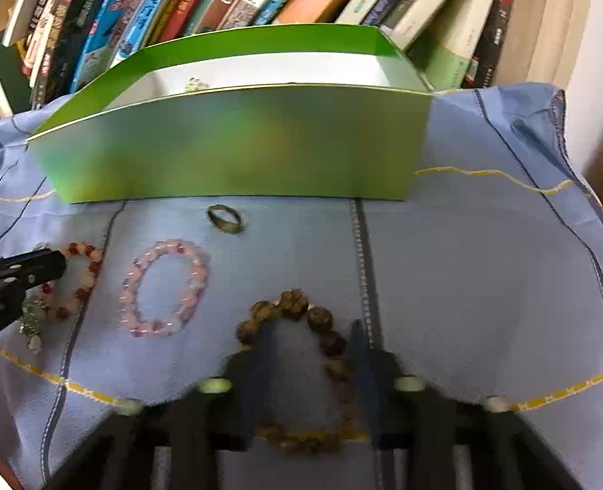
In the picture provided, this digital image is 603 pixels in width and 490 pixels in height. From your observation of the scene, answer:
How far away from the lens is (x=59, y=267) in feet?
0.491

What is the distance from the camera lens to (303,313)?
13.5cm

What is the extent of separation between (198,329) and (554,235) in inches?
9.30

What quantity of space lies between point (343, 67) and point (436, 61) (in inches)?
4.94

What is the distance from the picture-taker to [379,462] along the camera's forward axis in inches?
3.57

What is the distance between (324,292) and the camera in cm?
14.2

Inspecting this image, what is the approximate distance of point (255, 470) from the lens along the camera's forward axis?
9.2cm

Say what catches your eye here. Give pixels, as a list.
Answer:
- brown bead bracelet (308, 355)

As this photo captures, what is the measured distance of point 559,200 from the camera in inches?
6.81

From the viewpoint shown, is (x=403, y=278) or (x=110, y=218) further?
(x=110, y=218)

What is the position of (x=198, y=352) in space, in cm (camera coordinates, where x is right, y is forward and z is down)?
(-4.8, 12.5, 4.9)

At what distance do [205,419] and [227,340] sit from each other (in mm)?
67

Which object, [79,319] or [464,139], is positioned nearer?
[79,319]

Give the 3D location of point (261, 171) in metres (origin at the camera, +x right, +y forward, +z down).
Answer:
(-0.023, 0.164, -0.042)

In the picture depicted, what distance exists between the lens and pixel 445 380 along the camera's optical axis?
109 mm

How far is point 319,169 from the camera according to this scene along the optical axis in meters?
0.161

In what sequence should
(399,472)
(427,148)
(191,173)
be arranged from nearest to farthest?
(399,472) → (191,173) → (427,148)

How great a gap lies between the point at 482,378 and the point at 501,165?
0.183m
